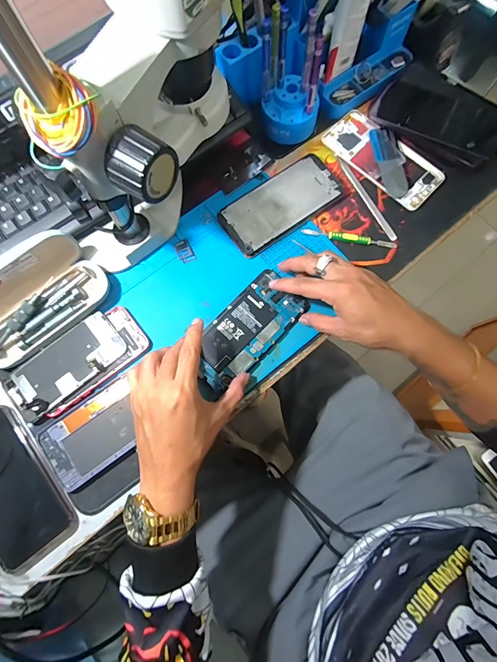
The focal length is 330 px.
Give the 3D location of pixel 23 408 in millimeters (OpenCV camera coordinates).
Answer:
(-249, 86, 363)

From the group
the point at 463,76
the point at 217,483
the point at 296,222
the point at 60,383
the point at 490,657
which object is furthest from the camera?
the point at 463,76

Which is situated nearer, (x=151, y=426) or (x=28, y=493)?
(x=151, y=426)

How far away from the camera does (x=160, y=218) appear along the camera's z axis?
1.366 ft

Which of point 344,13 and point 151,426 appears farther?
point 344,13

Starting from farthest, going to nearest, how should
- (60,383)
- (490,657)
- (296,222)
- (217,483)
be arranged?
(217,483) > (296,222) > (60,383) > (490,657)

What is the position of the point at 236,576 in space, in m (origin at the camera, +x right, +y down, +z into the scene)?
(-0.016, 0.330, 0.441)

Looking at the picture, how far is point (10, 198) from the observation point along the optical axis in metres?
0.376

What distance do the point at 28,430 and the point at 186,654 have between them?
27.1cm

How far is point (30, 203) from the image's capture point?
37.6cm

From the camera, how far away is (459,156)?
0.435 meters

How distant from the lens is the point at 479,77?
1399 mm

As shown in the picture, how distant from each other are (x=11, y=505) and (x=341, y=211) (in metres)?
0.543

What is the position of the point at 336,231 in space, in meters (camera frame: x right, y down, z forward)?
(0.115, -0.132, 0.431)

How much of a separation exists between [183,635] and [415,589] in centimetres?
22.4

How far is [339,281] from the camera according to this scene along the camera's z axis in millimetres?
333

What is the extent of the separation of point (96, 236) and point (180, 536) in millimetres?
346

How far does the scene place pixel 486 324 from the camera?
986mm

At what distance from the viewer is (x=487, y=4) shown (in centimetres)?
122.5

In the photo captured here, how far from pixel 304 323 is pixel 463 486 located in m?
0.294

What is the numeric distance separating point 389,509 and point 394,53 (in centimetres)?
62.7

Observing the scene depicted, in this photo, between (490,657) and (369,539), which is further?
(369,539)

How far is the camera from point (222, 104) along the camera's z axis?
34.9cm
